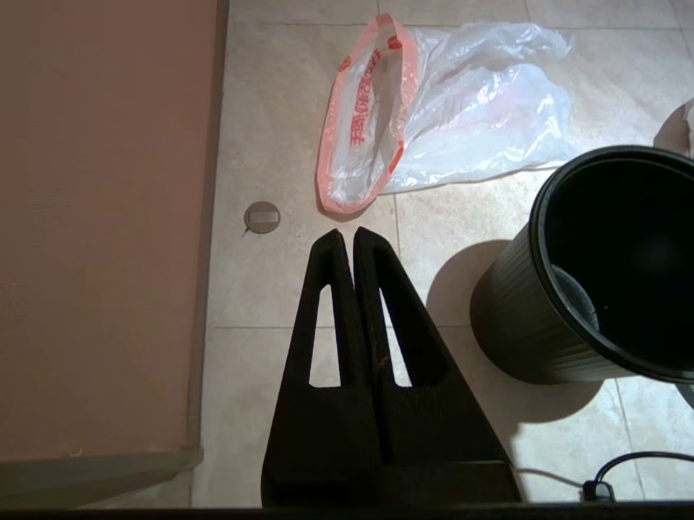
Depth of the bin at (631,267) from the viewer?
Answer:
About 662 mm
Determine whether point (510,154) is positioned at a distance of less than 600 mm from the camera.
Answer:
No
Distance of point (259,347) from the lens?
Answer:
About 679 mm
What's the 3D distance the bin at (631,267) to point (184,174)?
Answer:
About 613 mm
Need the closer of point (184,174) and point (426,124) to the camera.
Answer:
Point (184,174)
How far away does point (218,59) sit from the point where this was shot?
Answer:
About 836 mm
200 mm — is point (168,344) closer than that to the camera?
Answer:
No
